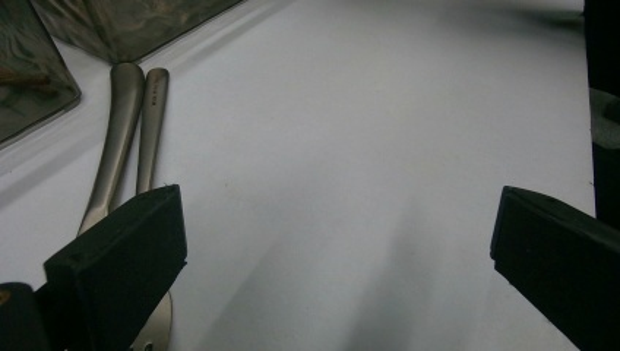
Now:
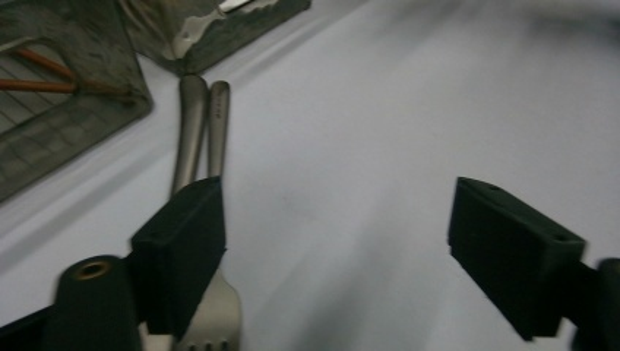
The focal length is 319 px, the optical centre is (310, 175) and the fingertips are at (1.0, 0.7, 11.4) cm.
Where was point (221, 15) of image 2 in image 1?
out of view
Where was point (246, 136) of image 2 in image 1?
[185, 124]
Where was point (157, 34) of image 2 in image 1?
[80, 18]
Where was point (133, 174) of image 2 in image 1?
[54, 170]
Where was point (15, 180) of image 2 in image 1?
out of view
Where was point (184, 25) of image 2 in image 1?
[112, 8]
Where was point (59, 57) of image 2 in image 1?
out of view
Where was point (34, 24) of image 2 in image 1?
out of view
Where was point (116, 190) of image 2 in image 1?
[32, 188]
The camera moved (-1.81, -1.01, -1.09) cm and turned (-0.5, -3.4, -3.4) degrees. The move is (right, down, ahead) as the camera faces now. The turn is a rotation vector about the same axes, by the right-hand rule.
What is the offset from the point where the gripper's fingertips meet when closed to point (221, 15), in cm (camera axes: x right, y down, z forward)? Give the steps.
Same point in image 1: out of view, so can't triangulate
Depth by eye: about 20.4 cm
Right of the camera = (x - centre x) * depth / focal length = (221 - 310) * 20.4 / 319 = -5.7 cm
Down from the camera = (y - centre y) * depth / focal length = (15 - 175) * 20.4 / 319 = -10.2 cm
From the fingertips = (right, down, depth) - fingertips = (-5.7, -10.2, 20.4) - (1.0, 0.7, 11.4) = (-6.7, -10.9, 9.0) cm
Is that point where the fingertips would close? no
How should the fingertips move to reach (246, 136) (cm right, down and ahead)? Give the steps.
Same point in image 1: (185, 124)
Lens distortion: small
Corrected for the turn = (185, 124) rotated by (0.5, 3.4, 3.4) degrees = (209, 116)
Parallax in x = 209 - 246 = -37 px
Pixels from centre = 209 - 310 = -101 px
Depth = (focal length * move right - pixels from centre * move ahead) / parallax = (319 * (-1.81) - (-101) * (-1.09)) / (-37) = (-577.39 - 110.09) / (-37) = -687.48 / (-37) = 18.6 cm
Right of the camera = (x - centre x) * depth / focal length = (246 - 310) * 18.6 / 319 = -3.7 cm
Down from the camera = (y - centre y) * depth / focal length = (136 - 175) * 18.6 / 319 = -2.3 cm
From the fingertips = (right, down, depth) - fingertips = (-3.7, -2.3, 18.6) - (1.0, 0.7, 11.4) = (-4.7, -3.0, 7.2) cm
Is that point where the fingertips would close? no
